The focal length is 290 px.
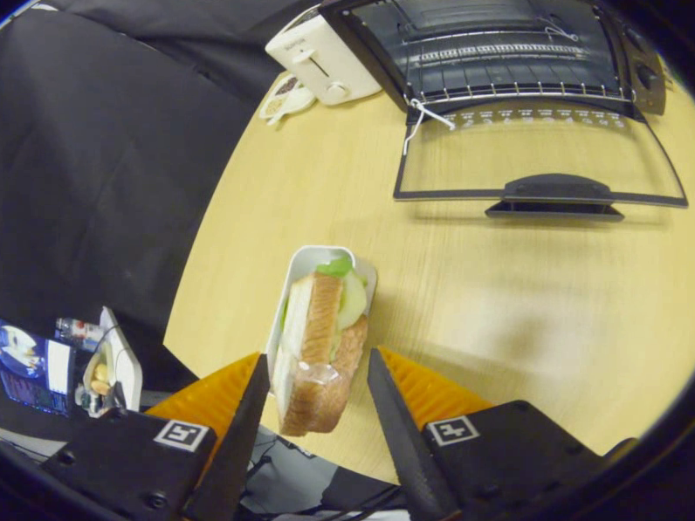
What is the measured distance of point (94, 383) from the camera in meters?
0.469

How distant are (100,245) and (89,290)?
17.6 cm

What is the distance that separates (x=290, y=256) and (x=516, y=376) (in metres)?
0.261

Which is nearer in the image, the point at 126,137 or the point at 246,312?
the point at 246,312

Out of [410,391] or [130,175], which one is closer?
[410,391]

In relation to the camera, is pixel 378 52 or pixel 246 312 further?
pixel 246 312

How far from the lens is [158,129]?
0.592m

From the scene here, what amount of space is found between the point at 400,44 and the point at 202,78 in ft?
2.289

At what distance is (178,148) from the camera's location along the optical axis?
663 millimetres

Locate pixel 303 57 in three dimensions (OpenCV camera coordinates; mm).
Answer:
(-45, -280, 256)

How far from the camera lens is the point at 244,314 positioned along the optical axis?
1.040 feet

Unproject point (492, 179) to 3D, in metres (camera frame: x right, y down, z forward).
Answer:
(0.130, -0.080, 0.222)

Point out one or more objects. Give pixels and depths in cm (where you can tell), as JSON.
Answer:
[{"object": "pale wooden table", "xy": [519, 292], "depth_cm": 18.0}, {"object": "toaster oven", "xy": [493, 39]}, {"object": "white toaster", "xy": [320, 58], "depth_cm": 26.4}, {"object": "sandwich", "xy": [320, 345]}, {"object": "white string", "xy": [445, 121]}, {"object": "glass door", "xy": [541, 161]}]

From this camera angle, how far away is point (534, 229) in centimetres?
18.8

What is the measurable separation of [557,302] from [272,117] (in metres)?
0.514

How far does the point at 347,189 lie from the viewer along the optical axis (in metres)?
0.310

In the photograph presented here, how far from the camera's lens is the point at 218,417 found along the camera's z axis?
79mm

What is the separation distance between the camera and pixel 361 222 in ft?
0.924
